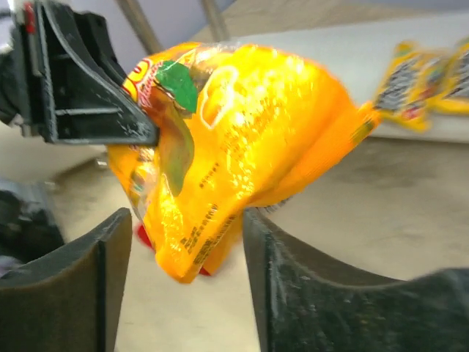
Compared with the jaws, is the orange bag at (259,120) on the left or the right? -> right
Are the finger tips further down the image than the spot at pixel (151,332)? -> no
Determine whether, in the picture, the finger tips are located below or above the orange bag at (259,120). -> below
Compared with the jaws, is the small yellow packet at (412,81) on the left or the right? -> right
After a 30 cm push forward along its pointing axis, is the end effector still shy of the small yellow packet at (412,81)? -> no
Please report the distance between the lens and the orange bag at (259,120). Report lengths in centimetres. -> 15.7
